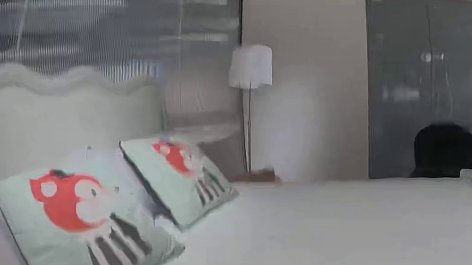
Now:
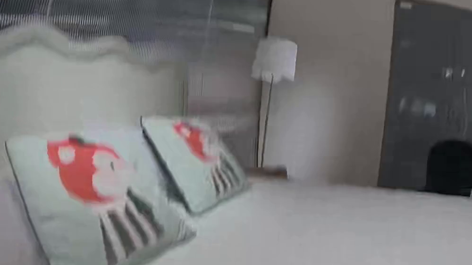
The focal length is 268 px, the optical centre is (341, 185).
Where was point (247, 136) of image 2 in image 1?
[232, 142]
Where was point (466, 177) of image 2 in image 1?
[455, 159]
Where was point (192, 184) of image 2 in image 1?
[177, 199]
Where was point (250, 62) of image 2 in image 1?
[226, 71]
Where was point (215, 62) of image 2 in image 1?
[191, 75]
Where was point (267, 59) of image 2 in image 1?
[243, 67]
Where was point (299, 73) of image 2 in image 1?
[278, 76]
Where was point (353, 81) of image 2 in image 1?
[332, 77]
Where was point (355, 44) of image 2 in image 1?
[330, 40]
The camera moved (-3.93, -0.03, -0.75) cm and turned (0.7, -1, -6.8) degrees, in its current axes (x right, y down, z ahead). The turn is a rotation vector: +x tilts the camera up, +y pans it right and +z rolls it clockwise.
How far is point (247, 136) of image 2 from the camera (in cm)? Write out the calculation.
In image 1: (232, 142)
Lens distortion: too large to triangulate
Depth by eye: about 254.3 cm
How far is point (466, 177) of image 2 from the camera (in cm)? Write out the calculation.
In image 1: (455, 159)
Lens distortion: too large to triangulate
Depth by eye: about 193.6 cm
